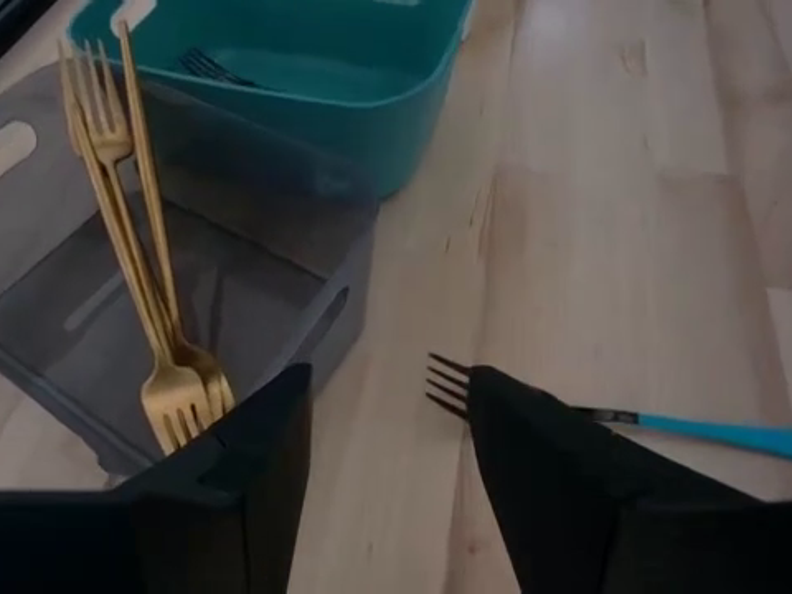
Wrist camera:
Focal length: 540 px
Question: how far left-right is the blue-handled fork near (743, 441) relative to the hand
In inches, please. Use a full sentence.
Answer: The lateral move that lines the hand up with the blue-handled fork near (743, 441) is 6.0 inches right.

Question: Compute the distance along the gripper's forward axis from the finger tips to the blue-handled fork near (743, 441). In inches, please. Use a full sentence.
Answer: In the gripper's forward direction, the gap from the tips to the blue-handled fork near (743, 441) measures 3.5 inches.

